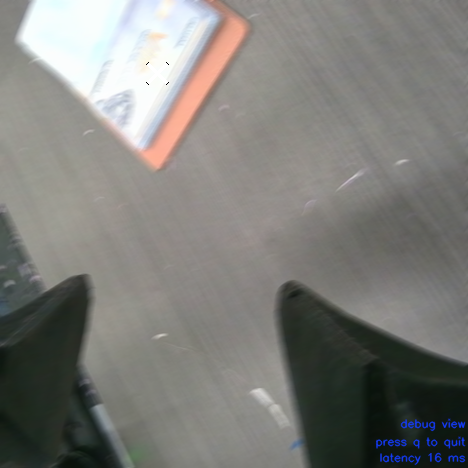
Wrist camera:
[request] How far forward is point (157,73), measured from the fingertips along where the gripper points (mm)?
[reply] 162
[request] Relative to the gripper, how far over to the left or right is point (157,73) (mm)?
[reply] left: 16
